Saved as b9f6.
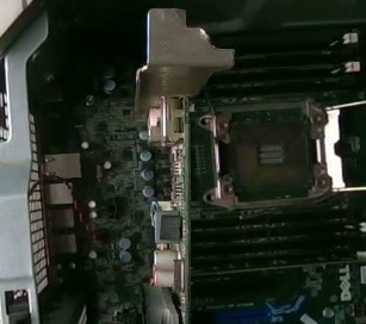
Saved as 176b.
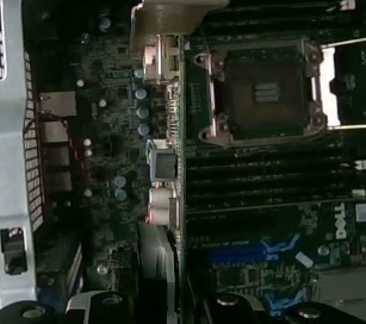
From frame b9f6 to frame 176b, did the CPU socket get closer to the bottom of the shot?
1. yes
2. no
2.
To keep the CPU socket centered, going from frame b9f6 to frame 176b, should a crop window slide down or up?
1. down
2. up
2.
